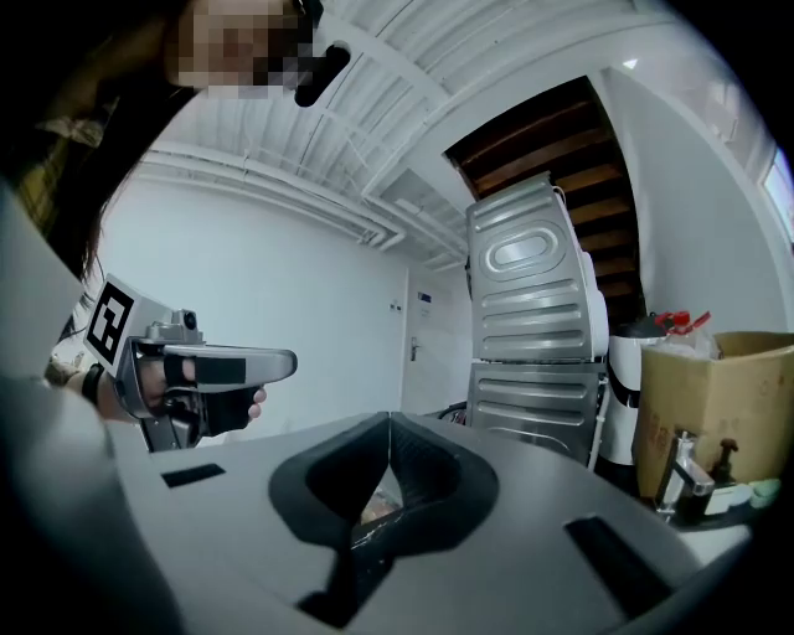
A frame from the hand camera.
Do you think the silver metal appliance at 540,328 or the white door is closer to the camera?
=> the silver metal appliance
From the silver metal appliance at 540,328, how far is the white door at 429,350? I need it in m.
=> 2.072 meters
